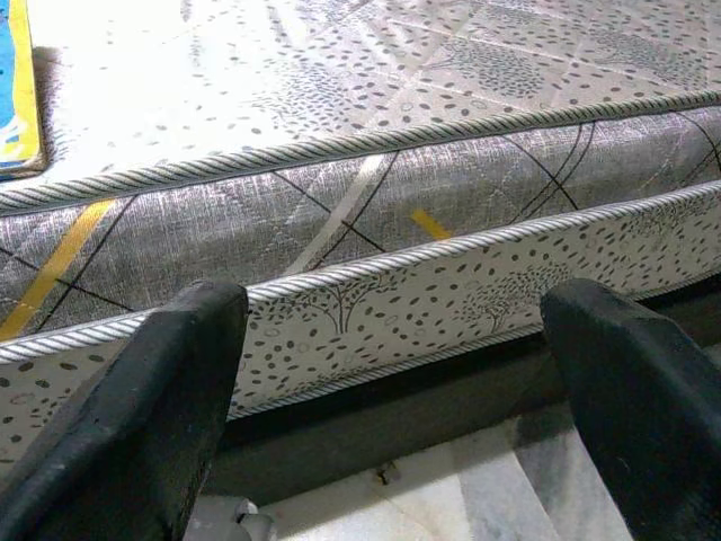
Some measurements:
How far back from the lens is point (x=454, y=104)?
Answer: 30.2 cm
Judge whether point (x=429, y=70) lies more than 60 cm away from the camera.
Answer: no
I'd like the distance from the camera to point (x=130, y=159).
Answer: 24.2 cm
